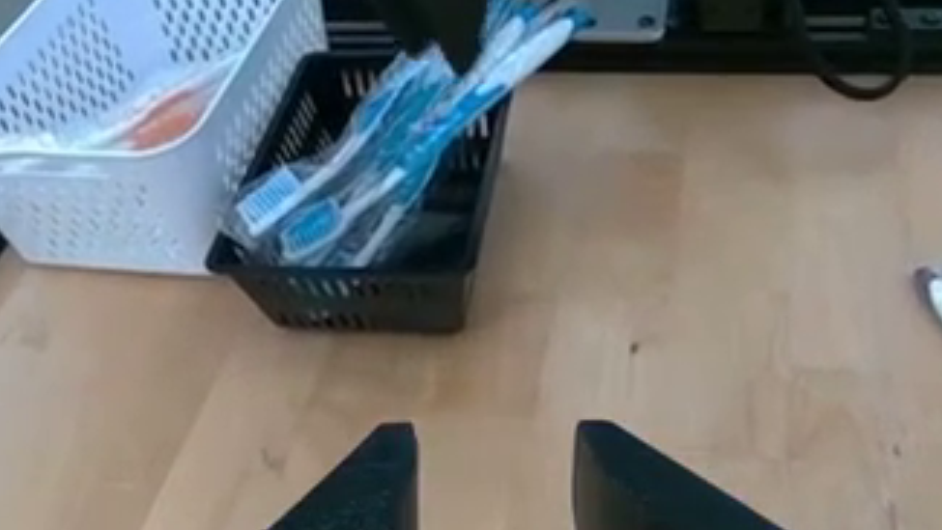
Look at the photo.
Say the depth of the black basket at [369, 236]. A rough figure will do. Tell me briefly.
Answer: Around 40 cm.
left shift needed to align gripper with the black basket at [369, 236]? Answer yes or no.
Answer: yes
